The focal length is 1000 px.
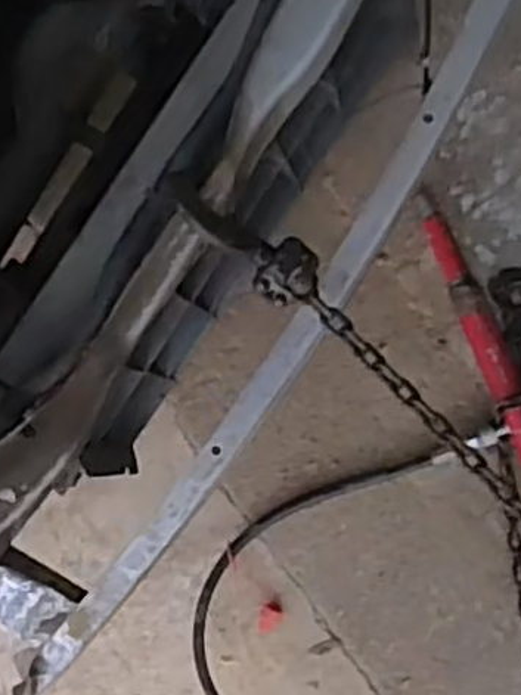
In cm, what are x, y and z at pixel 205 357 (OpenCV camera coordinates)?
(-6.5, 1.4, 122.0)

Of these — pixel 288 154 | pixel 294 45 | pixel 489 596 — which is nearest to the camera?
pixel 294 45

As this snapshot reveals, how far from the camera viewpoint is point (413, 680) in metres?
1.145

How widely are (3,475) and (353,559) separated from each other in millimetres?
538

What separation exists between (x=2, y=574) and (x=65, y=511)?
1.123ft

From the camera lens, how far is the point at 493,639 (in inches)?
44.98

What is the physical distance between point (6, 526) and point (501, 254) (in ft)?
2.254

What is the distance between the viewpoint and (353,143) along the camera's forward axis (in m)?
1.209

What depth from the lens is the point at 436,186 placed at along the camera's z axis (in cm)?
121.8

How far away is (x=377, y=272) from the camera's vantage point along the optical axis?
3.960 ft

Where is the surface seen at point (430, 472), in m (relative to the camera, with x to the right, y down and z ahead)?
(0.200, 0.147, 1.160)

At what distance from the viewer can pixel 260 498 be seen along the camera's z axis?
1.188 m

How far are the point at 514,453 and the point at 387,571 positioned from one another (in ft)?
0.673

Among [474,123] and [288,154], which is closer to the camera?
[288,154]

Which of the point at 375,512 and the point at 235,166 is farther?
the point at 375,512

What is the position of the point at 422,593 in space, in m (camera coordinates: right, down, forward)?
(0.192, 0.291, 1.155)

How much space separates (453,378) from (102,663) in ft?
1.849

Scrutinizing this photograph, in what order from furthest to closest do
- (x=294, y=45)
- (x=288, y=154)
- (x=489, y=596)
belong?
(x=489, y=596) → (x=288, y=154) → (x=294, y=45)

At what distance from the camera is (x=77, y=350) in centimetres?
74.5

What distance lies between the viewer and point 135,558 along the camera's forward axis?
898mm

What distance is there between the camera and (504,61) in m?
1.231

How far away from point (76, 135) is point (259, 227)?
0.211 meters
